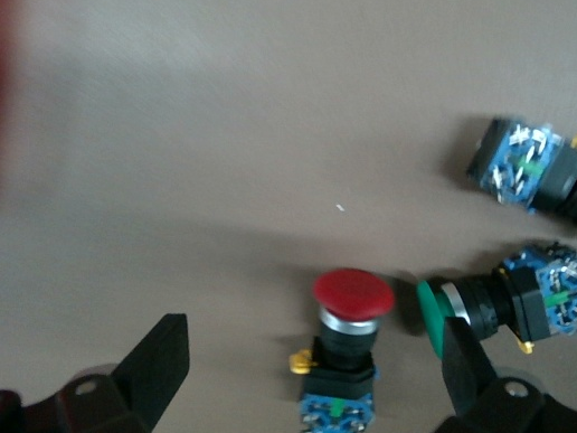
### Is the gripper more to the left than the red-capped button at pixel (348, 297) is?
Yes.

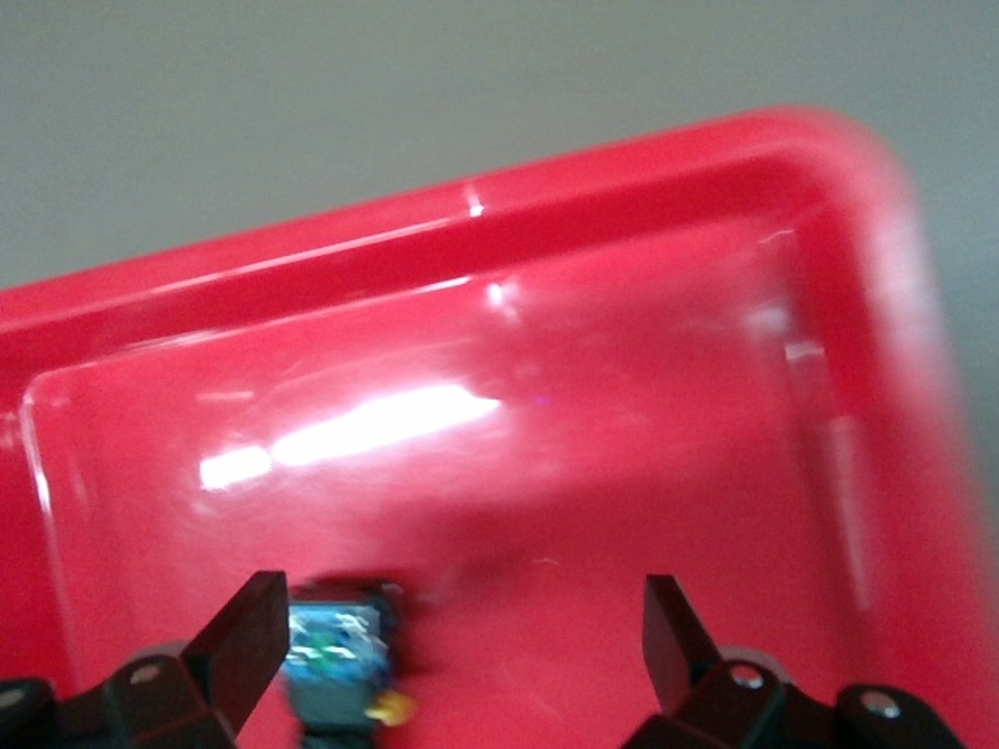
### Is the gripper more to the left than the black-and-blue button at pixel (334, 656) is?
No.

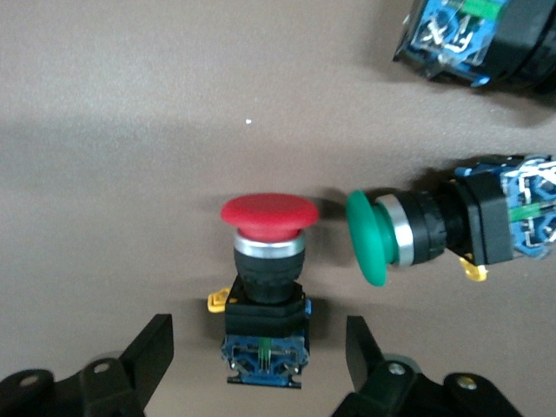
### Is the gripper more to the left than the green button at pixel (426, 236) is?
Yes.

